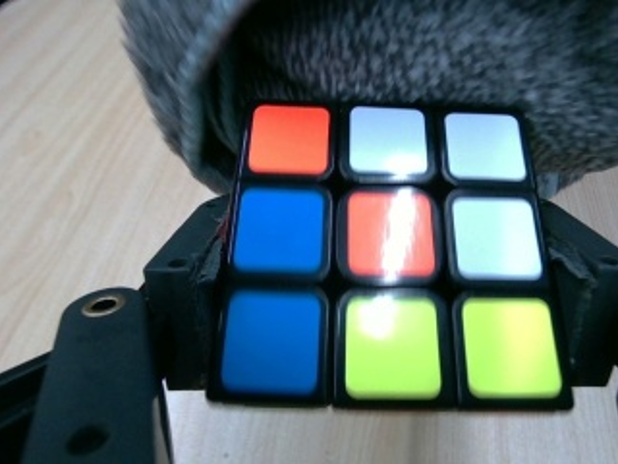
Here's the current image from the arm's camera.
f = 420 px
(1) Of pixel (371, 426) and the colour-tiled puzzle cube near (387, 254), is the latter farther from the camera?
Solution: no
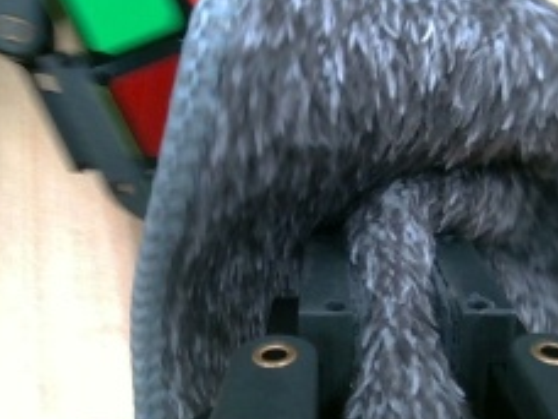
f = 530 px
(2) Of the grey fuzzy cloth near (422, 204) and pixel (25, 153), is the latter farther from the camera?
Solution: yes
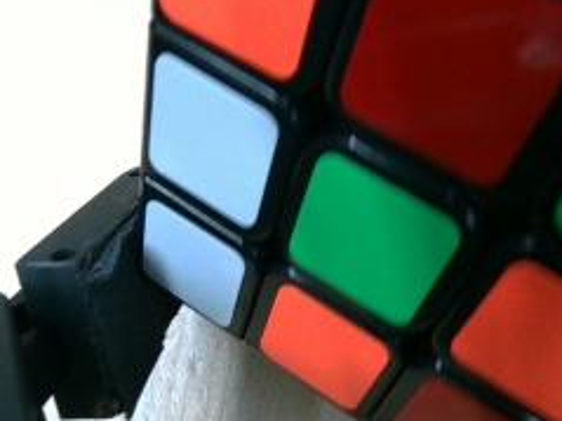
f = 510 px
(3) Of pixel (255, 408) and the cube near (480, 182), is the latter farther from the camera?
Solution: no
